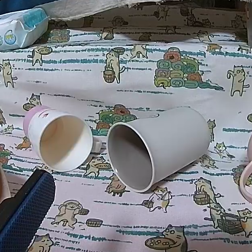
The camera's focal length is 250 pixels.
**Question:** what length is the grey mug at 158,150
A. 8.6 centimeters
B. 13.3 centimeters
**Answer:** B. 13.3 centimeters

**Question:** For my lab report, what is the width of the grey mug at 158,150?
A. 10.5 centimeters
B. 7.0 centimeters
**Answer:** B. 7.0 centimeters

